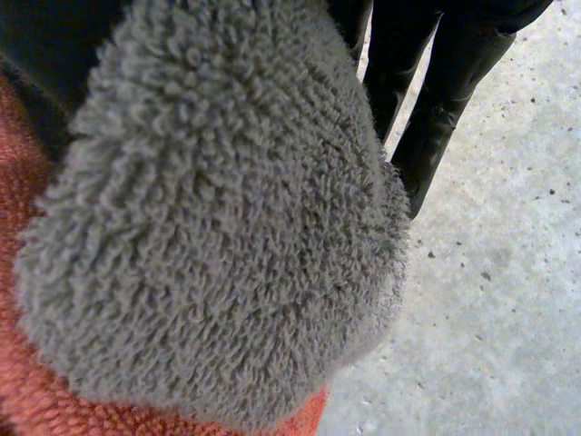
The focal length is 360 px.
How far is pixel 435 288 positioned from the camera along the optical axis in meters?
0.48

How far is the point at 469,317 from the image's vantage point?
0.47 m

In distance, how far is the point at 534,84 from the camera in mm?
502

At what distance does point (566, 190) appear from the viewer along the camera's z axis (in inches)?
18.58

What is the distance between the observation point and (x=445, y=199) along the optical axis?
19.60 inches

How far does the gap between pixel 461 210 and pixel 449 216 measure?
18 mm

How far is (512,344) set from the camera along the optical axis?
17.87 inches

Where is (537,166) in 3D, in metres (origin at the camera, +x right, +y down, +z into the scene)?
(0.342, -0.066, 0.483)

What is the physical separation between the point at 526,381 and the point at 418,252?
0.20 m

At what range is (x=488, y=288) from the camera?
0.47 m

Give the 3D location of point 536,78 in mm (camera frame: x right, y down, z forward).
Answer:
(353, -194, 503)

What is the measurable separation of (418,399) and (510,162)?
0.34 m

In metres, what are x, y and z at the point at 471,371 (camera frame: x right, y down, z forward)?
(0.238, 0.203, 0.457)

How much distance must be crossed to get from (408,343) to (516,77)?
0.41 meters

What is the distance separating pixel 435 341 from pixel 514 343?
0.10 metres

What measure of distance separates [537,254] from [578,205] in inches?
3.32

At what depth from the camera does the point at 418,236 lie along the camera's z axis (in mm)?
496

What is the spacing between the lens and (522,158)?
0.49 meters
